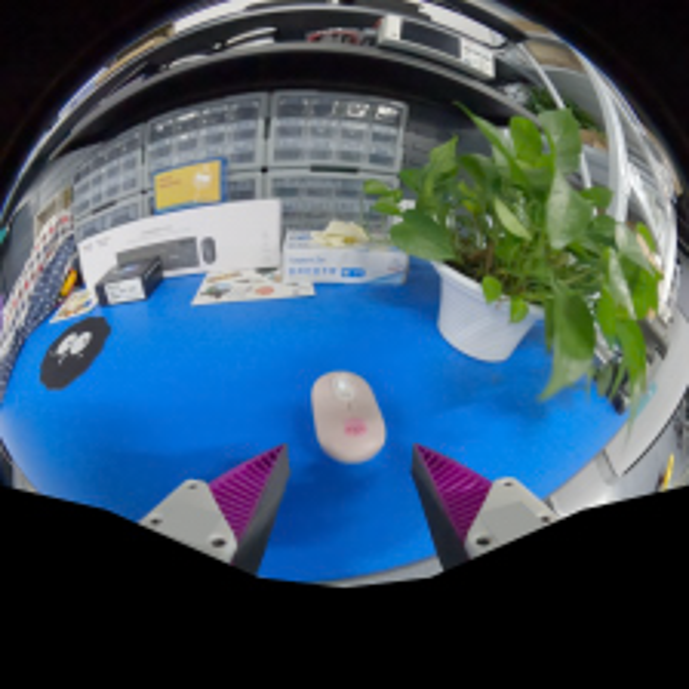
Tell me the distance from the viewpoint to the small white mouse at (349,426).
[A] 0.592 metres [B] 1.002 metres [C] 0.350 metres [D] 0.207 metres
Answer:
D
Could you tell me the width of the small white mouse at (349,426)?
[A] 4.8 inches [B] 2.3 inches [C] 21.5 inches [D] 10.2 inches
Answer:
B
